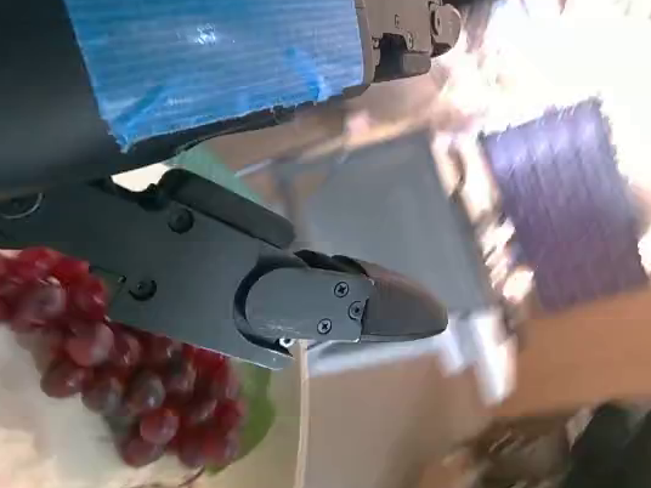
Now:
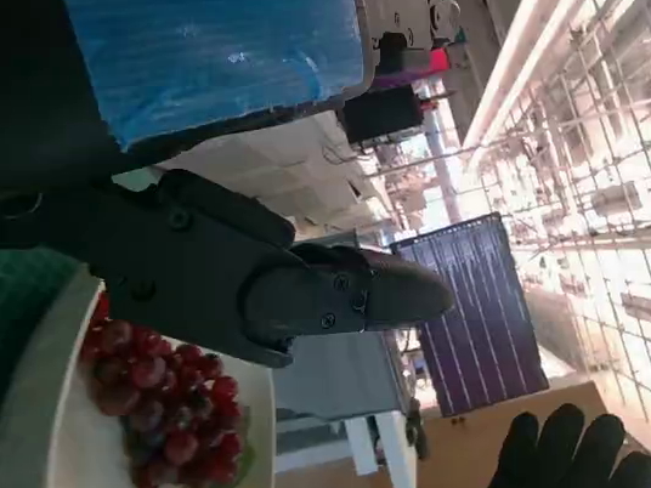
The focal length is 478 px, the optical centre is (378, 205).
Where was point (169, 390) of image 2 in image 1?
[132, 359]
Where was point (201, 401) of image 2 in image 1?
[180, 367]
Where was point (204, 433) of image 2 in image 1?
[189, 407]
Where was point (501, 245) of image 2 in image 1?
[598, 137]
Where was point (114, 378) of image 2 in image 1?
[57, 353]
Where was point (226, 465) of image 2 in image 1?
[222, 441]
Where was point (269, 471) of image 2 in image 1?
[295, 426]
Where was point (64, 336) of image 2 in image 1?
out of view
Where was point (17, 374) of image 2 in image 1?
out of view
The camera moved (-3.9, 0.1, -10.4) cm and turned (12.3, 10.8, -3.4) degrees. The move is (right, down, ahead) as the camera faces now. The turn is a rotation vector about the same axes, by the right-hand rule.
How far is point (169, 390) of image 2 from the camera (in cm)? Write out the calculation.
Match in image 1: (132, 359)
Lens distortion: small
Corrected for the turn = (132, 359) rotated by (-12.3, -10.8, 3.4) degrees = (-47, 493)
Disparity in x = -47 − 169 = -216 px
Pixels from centre = -47 − 378 = -425 px
Depth = (focal length × move right − pixels from centre × move ahead) ÷ disparity = (478 × (-3.9) − (-425) × (-10.4)) ÷ (-216) = (-1864.2 − 4420) ÷ (-216) = -6284.2 ÷ (-216) = 29.1 cm
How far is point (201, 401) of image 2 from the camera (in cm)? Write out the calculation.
Match in image 1: (180, 367)
Lens distortion: small
Corrected for the turn = (180, 367) rotated by (-12.3, -10.8, 3.4) degrees = (18, 502)
Disparity in x = 18 − 201 = -183 px
Pixels from centre = 18 − 378 = -360 px
Depth = (focal length × move right − pixels from centre × move ahead) ÷ disparity = (478 × (-3.9) − (-360) × (-10.4)) ÷ (-183) = (-1864.2 − 3744) ÷ (-183) = -5608.2 ÷ (-183) = 30.6 cm
